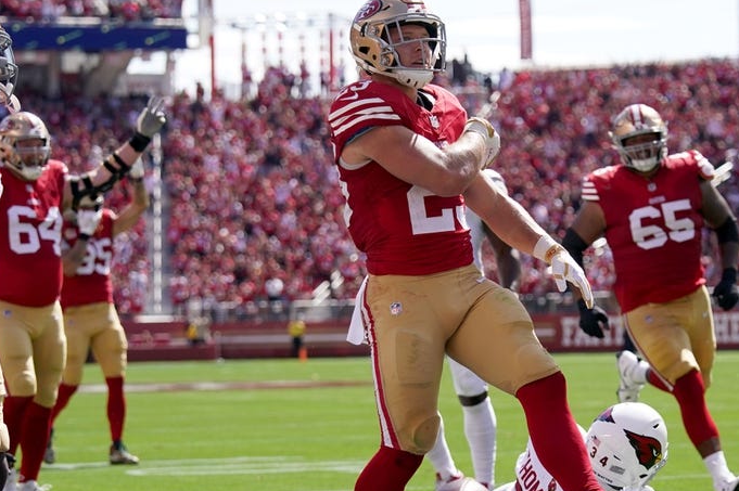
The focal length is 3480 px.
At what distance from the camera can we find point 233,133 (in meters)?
79.1

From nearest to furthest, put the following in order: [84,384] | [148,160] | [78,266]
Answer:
[78,266], [84,384], [148,160]

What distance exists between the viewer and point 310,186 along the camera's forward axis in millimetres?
77636

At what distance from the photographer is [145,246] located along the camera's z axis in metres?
73.1

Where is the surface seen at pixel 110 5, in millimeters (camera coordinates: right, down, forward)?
(-5846, -5407, 78794)

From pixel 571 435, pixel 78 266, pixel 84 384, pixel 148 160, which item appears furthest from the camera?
pixel 148 160

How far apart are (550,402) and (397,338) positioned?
532mm

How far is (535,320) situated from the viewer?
69804 millimetres

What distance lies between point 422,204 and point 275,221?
211ft

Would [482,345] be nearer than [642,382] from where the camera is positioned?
Yes

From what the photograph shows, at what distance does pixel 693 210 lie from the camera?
1916 centimetres

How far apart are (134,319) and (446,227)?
191ft

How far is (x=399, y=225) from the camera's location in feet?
37.1

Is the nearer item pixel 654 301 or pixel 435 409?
pixel 435 409

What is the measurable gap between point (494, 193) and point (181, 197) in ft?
209

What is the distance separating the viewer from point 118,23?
7722 cm

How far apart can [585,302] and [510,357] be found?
1.65 m

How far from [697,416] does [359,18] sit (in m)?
6.93

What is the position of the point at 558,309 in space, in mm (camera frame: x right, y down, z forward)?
(3840, 1302, 70795)

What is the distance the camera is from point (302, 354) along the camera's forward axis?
222 feet

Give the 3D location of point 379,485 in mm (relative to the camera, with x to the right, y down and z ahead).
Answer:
(31, 775, 11251)

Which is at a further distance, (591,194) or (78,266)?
(78,266)

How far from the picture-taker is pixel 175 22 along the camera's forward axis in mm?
78317
